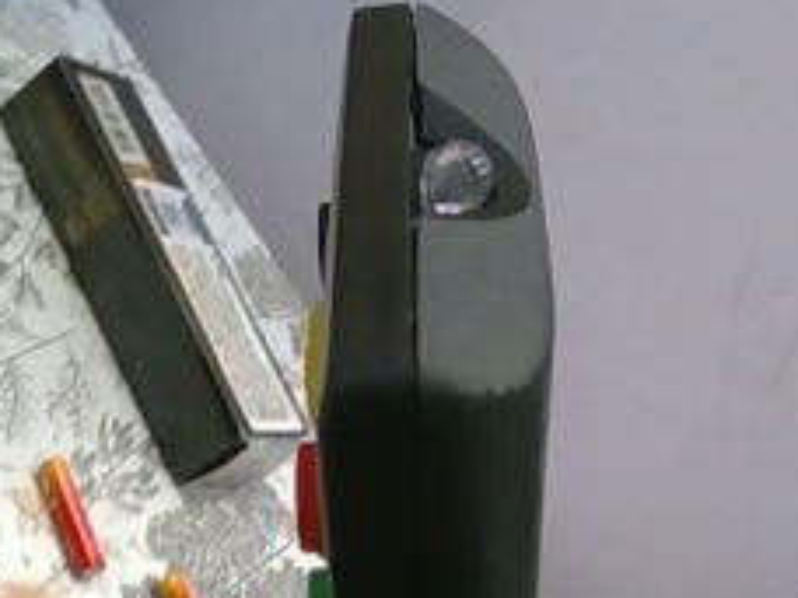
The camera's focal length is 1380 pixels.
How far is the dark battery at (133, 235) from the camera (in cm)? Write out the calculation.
Actual size ≈ 19.1 cm
Edge pixels: (50, 68), (255, 478)
Size in pixels = sqrt((255 - 50)^2 + (478 - 68)^2) = 458 px
Depth = focal length * actual size / size in pixels = 1380 * 19.1 / 458 = 57.6 cm
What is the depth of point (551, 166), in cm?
72.4
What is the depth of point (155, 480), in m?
0.534
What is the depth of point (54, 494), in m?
0.473
